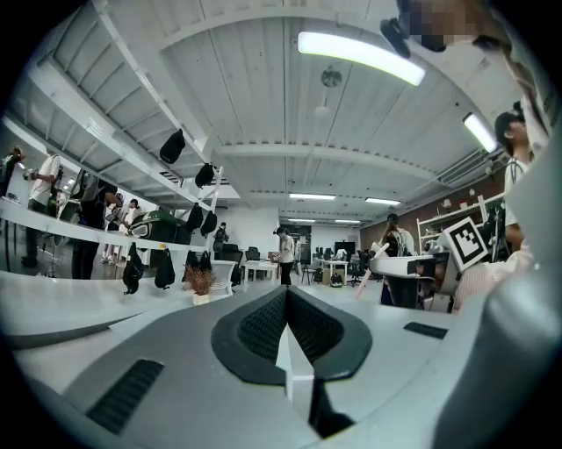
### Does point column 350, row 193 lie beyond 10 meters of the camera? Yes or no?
no

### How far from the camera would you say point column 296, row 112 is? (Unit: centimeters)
158.3 centimeters

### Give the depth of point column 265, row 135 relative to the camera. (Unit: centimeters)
205.4 centimeters

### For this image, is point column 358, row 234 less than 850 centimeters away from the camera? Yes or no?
yes

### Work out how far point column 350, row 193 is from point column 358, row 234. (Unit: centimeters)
218.0 centimeters

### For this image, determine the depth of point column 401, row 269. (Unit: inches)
5.9 inches

